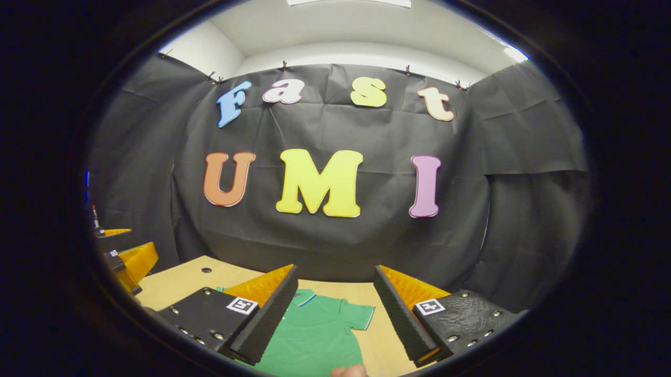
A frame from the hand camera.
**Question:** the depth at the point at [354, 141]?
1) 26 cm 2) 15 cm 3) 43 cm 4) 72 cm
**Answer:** 4

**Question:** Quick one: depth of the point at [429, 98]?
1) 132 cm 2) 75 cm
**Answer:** 2

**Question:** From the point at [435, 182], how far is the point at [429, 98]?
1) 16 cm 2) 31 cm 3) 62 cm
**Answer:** 3

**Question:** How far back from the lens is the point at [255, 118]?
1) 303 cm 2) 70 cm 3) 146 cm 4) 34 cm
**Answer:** 2

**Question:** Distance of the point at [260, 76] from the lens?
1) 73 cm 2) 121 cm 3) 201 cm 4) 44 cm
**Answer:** 1

